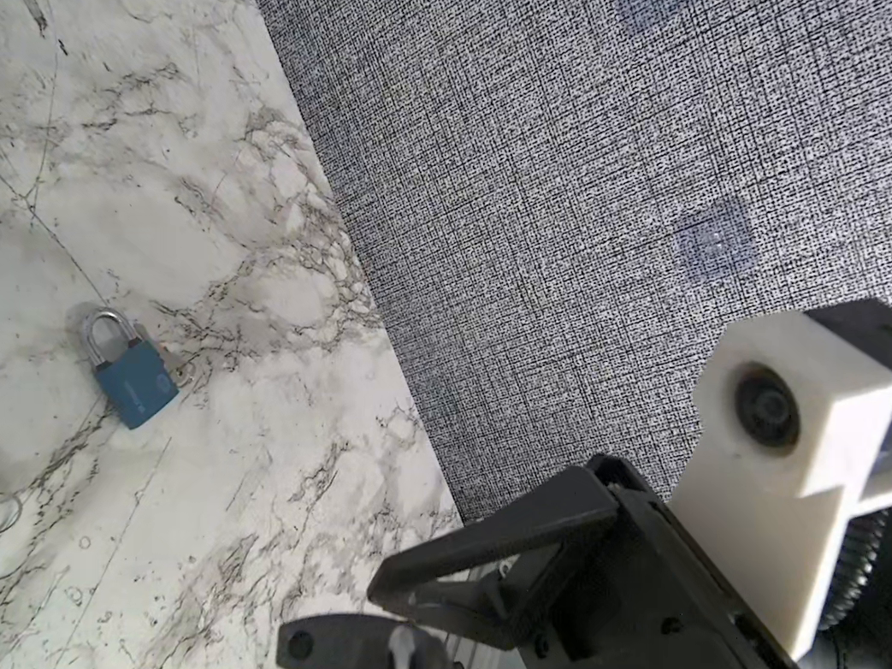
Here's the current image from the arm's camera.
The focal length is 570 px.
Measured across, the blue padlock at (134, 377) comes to 34 millimeters.
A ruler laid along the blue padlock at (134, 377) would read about 62 millimeters.
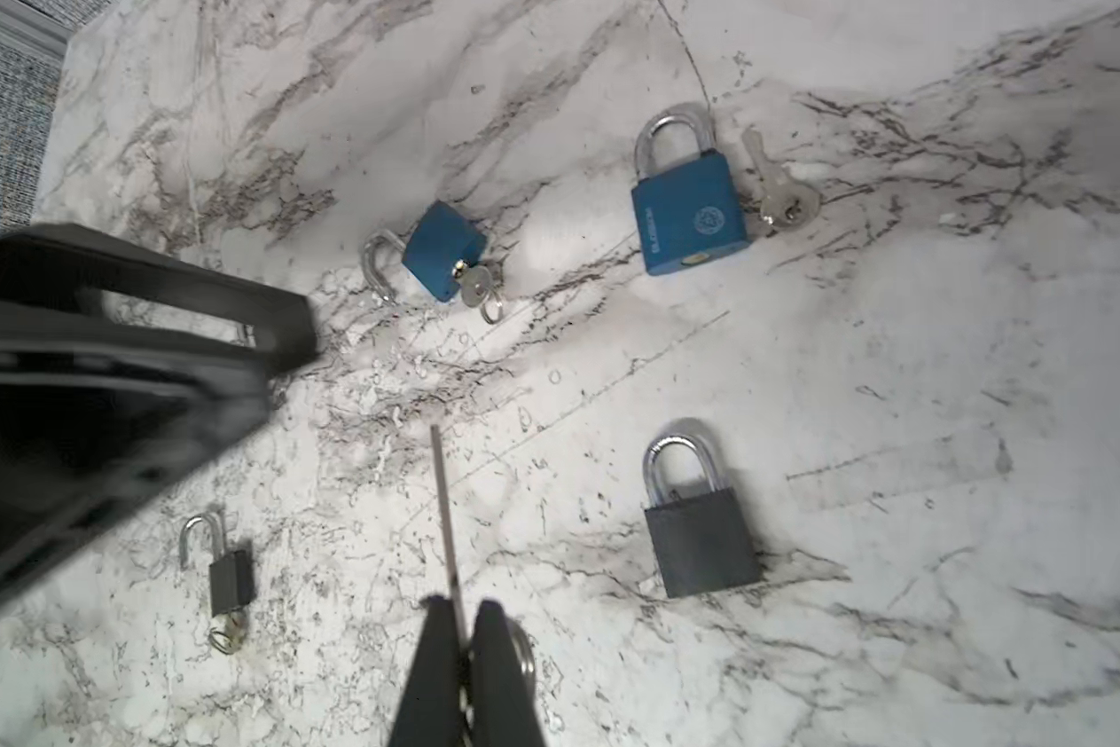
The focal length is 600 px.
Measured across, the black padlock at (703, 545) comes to 31 millimeters.
